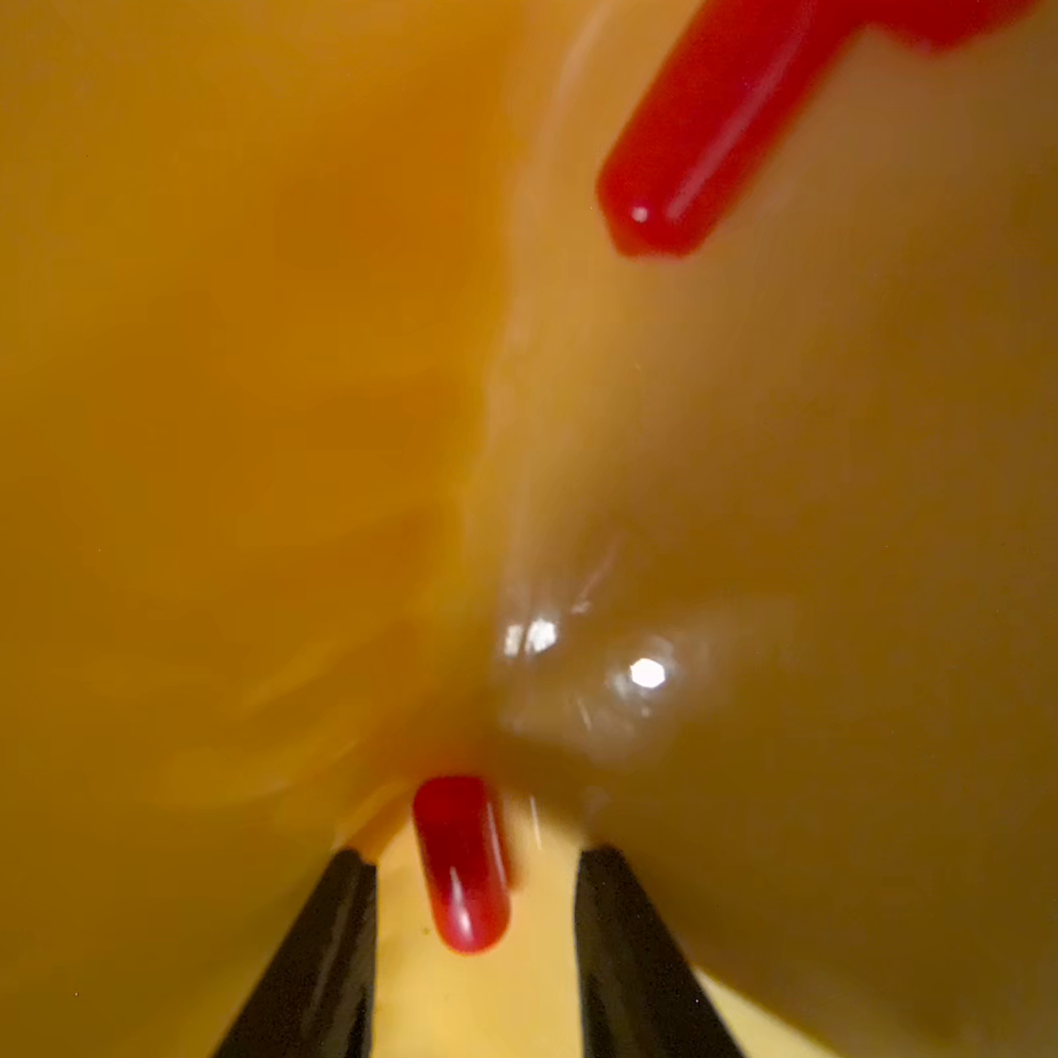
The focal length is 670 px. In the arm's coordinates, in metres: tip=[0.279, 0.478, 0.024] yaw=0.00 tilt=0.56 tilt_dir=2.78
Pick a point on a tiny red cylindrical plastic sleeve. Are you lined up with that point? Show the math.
Tiny red cylindrical plastic sleeve: pixel (459, 867)
Where the gripper would land: (484, 864)
Offset right in the image ≈ -0.003 m
Offset up in the image ≈ -0.001 m
Image right, in the arm's axes = (cos(yaw), sin(yaw)) = (cos(0.00), sin(0.00)) = (1.000, 0.000)
Image up, in the arm's axes = (-sin(yaw), cos(yaw)) = (0.000, 1.000)
Move = offset right × image right + offset up × image up = -0.003 × (1.000, 0.000) + (-0.001) × (0.000, 1.000) = (-0.003, -0.001) m
New position = tip + move = (0.279, 0.478) + (-0.003, -0.001) = (0.276, 0.477) m
Distance to move = √((-0.003)² + (-0.001)²) = 0.003 m
Lined up (within 0.02 m)? 0.003 < 0.02, so yes
